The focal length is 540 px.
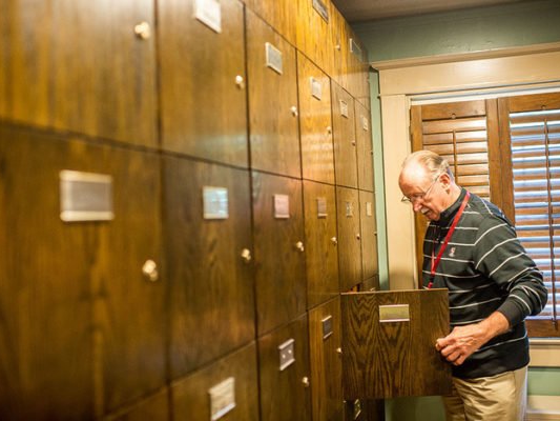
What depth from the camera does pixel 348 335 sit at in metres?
2.54

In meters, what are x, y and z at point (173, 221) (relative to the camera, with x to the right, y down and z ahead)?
(-0.24, 0.03, 1.25)

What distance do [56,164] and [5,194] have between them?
0.37 ft

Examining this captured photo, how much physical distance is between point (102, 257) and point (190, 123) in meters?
0.47

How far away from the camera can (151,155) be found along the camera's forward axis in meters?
1.17

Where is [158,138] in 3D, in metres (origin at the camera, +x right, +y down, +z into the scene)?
(-0.27, -0.16, 1.20)

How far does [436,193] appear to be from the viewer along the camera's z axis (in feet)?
8.24

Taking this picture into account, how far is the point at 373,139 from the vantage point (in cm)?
390

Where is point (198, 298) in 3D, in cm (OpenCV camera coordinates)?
(-20, 22, 134)

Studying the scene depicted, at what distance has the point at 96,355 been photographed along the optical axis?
98cm

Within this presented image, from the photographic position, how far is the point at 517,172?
3.59m

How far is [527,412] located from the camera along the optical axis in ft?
11.4

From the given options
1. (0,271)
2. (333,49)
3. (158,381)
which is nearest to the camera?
(0,271)

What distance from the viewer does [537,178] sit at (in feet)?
11.6

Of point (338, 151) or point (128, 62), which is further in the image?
point (338, 151)

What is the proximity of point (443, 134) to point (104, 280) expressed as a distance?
315 centimetres

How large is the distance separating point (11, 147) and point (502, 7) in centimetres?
367

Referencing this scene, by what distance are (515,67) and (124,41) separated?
3.23 meters

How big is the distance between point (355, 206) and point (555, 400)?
1868mm

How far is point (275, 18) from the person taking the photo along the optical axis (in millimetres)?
2019

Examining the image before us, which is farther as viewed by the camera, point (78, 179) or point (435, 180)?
point (435, 180)

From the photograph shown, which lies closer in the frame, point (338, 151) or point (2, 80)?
point (2, 80)

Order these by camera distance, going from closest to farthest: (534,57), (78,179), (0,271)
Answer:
(0,271), (78,179), (534,57)
